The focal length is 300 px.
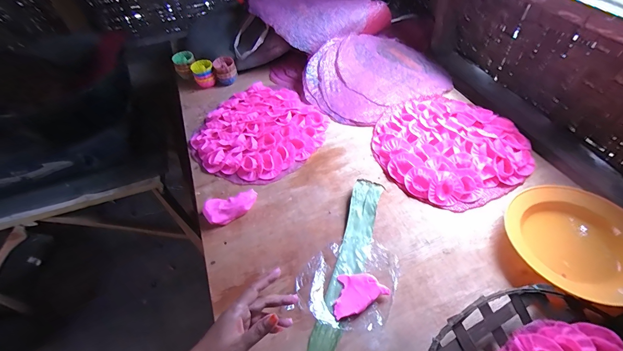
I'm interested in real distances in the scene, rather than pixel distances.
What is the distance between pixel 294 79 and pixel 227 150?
1.138ft

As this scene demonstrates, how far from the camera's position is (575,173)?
652 mm

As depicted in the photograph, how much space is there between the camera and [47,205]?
999 mm

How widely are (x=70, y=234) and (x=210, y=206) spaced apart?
1432 millimetres

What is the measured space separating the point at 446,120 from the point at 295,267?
502mm

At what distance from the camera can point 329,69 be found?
2.919ft

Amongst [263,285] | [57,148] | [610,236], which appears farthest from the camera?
[57,148]

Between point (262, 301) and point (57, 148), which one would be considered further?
point (57, 148)

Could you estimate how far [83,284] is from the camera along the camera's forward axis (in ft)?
4.67

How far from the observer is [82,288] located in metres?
1.41

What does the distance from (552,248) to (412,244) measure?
237 mm

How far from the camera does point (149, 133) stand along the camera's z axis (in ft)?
4.57

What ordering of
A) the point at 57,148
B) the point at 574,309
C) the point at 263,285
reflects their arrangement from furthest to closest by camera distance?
the point at 57,148 > the point at 574,309 > the point at 263,285

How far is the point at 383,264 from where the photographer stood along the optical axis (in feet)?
1.78

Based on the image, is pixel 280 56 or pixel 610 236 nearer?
pixel 610 236

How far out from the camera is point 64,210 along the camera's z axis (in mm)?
1002

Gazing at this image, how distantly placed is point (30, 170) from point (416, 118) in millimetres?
1246

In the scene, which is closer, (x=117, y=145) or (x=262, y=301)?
(x=262, y=301)

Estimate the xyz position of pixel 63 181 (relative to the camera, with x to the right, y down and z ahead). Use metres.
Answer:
(-0.861, 0.021, 1.047)

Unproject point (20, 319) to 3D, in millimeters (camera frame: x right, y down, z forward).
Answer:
(-1253, 620, 1294)

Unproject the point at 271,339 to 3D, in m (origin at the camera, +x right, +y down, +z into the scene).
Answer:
(-0.063, 0.260, 0.476)

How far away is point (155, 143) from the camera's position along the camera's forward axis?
4.669 ft

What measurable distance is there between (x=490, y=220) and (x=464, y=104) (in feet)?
1.10
